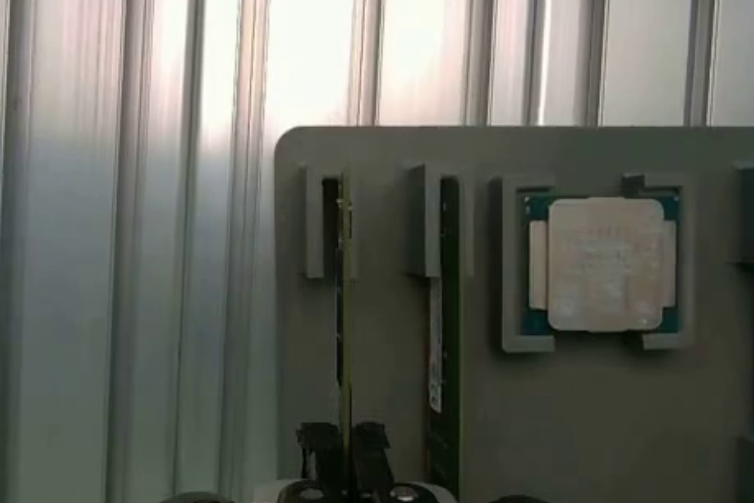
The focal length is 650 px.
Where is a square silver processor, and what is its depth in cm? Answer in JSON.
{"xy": [608, 253], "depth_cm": 20.5}
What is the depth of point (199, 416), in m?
0.22
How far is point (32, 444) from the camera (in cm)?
22.1
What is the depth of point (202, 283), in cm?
22.2
